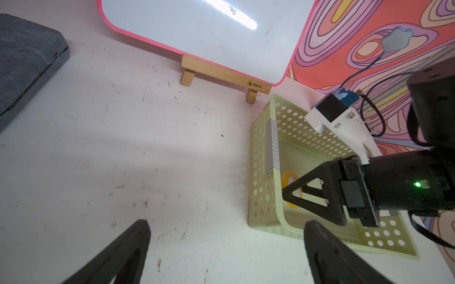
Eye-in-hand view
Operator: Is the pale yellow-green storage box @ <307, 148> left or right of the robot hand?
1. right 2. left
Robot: 1. right
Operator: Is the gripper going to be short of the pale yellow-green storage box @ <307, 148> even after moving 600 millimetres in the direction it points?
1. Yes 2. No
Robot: 2. No
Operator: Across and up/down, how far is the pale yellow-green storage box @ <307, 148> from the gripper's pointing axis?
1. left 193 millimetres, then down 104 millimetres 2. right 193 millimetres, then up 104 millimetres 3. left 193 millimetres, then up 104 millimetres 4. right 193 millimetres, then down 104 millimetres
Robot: 4. right 193 millimetres, then down 104 millimetres
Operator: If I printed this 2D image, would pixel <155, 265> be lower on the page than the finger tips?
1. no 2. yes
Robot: 2. yes
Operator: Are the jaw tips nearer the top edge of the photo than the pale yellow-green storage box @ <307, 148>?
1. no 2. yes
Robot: 1. no
